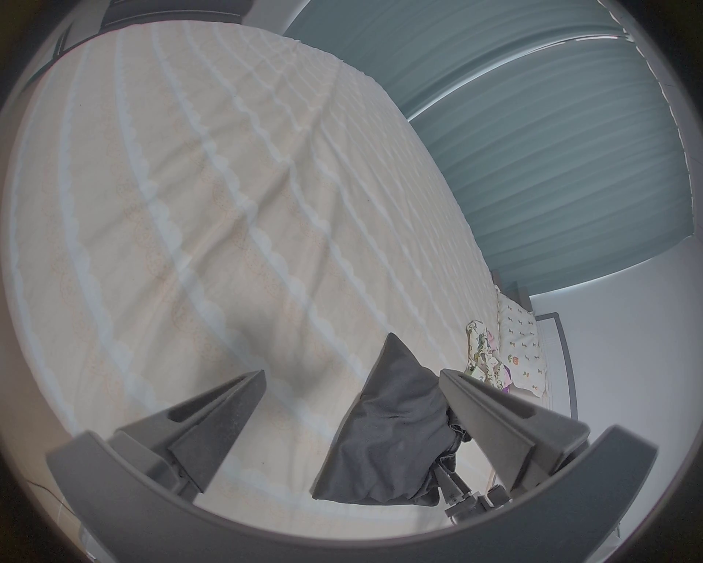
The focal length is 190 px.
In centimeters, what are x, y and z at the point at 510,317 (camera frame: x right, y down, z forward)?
(104.8, 23.2, 101.3)

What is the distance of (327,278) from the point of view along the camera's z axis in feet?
0.709

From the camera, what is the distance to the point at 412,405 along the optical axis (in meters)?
0.221

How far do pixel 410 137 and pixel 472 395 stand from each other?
1.018m

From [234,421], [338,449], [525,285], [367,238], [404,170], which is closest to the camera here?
[234,421]

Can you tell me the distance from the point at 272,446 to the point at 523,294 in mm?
1986

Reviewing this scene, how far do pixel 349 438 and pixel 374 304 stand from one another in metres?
0.167

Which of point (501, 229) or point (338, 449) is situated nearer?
point (338, 449)

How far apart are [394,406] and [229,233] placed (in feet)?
0.866

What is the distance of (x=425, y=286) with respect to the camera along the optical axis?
37.6cm

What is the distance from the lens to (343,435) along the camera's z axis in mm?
163

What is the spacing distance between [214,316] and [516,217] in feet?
5.705

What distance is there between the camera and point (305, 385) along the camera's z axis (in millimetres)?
164

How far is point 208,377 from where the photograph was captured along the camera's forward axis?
0.111 metres

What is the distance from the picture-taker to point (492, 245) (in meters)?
1.338

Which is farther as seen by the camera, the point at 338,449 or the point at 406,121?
the point at 406,121

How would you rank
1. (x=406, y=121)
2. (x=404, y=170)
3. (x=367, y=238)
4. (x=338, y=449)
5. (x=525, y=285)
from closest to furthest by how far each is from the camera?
1. (x=338, y=449)
2. (x=367, y=238)
3. (x=404, y=170)
4. (x=406, y=121)
5. (x=525, y=285)

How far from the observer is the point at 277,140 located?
0.210 metres

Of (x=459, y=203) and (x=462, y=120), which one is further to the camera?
(x=459, y=203)

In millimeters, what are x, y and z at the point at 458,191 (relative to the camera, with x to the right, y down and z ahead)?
(811, -683, 1239)

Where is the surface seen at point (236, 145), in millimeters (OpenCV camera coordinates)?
(-132, -157, 169)

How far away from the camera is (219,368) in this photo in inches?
4.69

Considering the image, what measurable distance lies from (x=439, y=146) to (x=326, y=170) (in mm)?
1352
